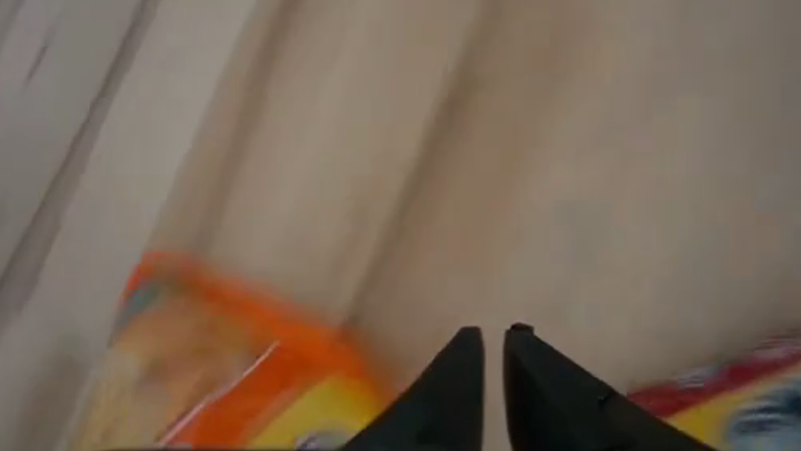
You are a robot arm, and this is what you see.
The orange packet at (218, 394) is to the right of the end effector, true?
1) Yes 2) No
2) No

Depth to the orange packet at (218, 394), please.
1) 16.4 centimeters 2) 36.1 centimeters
1) 16.4 centimeters

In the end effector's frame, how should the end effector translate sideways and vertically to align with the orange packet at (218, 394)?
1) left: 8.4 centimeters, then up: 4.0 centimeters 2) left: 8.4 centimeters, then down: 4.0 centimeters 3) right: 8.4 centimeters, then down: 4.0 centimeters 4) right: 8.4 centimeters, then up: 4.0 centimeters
2) left: 8.4 centimeters, then down: 4.0 centimeters

